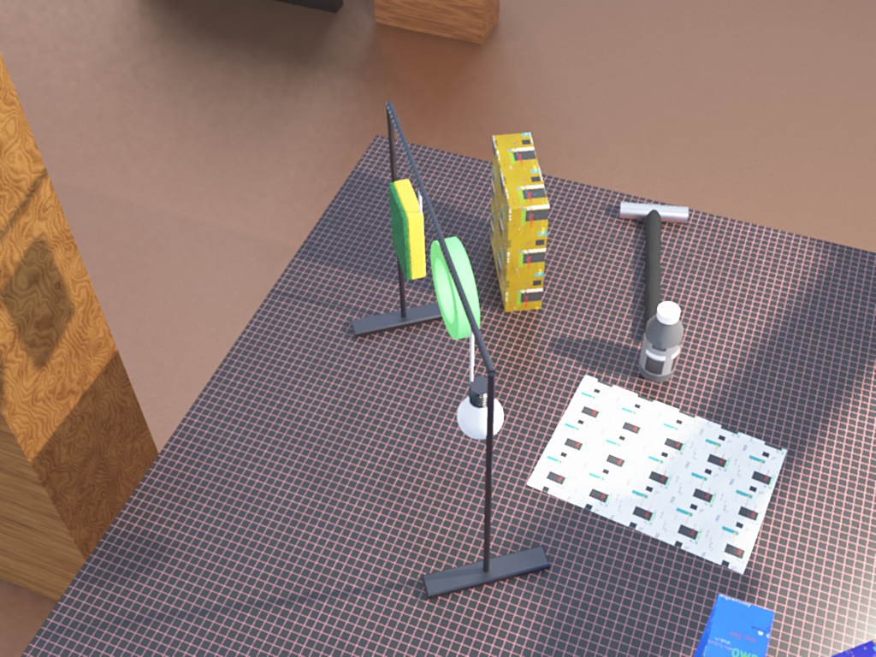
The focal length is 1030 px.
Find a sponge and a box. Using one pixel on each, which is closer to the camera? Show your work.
Sponge: at (407, 229), depth: about 123.4 cm
Box: at (518, 221), depth: about 146.0 cm
Depths: 123.4 < 146.0
Closer to the camera: sponge
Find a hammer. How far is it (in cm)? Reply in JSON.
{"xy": [653, 245], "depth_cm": 165.6}
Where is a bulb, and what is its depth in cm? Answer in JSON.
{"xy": [477, 411], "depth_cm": 112.9}
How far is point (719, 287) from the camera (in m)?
1.628
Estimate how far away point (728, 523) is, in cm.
135.0
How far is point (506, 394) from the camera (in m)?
1.497
